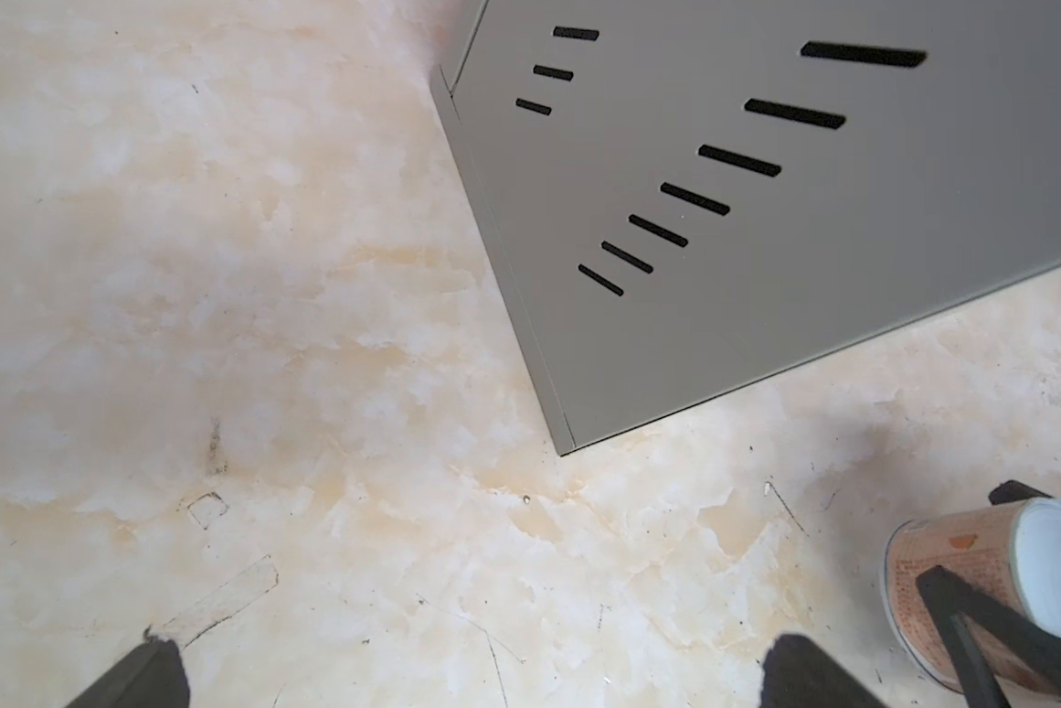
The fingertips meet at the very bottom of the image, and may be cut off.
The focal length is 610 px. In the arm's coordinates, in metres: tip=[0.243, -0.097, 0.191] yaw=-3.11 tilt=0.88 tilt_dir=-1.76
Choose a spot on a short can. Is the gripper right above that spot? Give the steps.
Short can: at (980, 545)
Spot straight below the gripper: (348, 625)
Error right in the image ≈ 0.258 m
Error up in the image ≈ 0.028 m
Image right, in the arm's axes = (cos(yaw), sin(yaw)) = (cos(-3.11), sin(-3.11)) = (-1.000, -0.032)
Image up, in the arm's axes = (-sin(yaw), cos(yaw)) = (0.032, -1.000)
Move = error right * image right + error up * image up = 0.258 * (-1.000, -0.032) + 0.028 * (0.032, -1.000) = (-0.257, -0.036) m
Target = tip + move = (0.243, -0.097) + (-0.257, -0.036) = (-0.014, -0.133) m
Distance to move = sqrt((-0.257)^2 + (-0.036)^2) = 0.260 m
Lined up (within 0.02 m)? 0.260 >= 0.02, so no
